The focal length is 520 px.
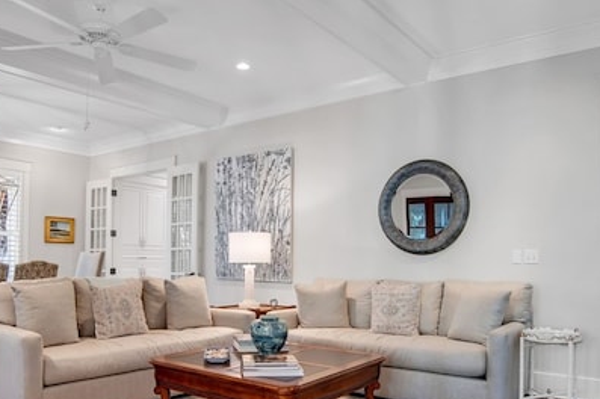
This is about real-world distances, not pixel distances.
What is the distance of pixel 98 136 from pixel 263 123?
293 cm

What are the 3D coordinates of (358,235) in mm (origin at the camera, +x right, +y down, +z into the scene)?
(571, 352, 5077)

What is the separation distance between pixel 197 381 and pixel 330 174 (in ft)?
9.67

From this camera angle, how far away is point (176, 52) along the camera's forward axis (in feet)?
15.0

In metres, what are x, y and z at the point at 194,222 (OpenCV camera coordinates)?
(-1.29, 0.30, 6.38)

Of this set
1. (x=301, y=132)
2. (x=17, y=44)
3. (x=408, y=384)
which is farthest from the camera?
(x=301, y=132)

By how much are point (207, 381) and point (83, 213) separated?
582cm

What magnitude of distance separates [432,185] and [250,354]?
238 cm

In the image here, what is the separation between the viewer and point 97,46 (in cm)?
379

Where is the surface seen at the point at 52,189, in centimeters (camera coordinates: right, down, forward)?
(-358, -13, 756)

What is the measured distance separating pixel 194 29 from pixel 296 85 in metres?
1.46

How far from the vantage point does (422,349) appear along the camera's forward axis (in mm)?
3603

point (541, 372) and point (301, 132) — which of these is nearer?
point (541, 372)

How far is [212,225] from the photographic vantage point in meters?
6.31

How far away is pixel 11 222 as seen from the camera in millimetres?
7122

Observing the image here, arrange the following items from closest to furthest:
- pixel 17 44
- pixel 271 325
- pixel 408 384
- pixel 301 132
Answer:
pixel 271 325
pixel 408 384
pixel 17 44
pixel 301 132

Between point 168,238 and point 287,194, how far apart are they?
1.99 m

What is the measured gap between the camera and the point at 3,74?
197 inches

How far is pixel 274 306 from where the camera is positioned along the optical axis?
16.8ft

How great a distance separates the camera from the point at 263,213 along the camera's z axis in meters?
5.78

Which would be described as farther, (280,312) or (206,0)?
(280,312)

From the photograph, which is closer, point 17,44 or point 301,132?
point 17,44

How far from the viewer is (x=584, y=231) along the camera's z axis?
12.9 feet
